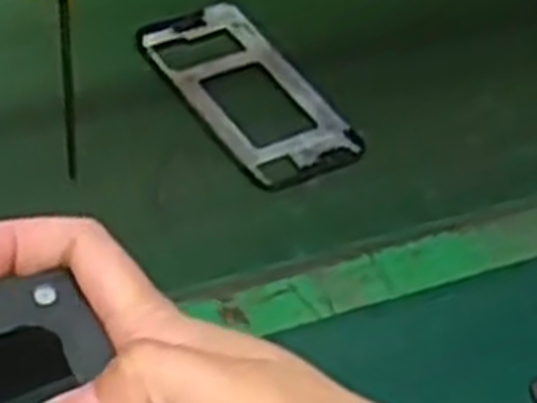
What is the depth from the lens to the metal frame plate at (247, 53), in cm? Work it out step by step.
Edges: (174, 18), (321, 172)
Actual size parallel to the image plane ≈ 12.9 cm
Size in pixels = √((321 − 174)² + (172 − 18)²) = 213 px
Focal length ≈ 1120 px
Depth = focal length × actual size / size in pixels = 1120 × 12.9 / 213 = 67.8 cm
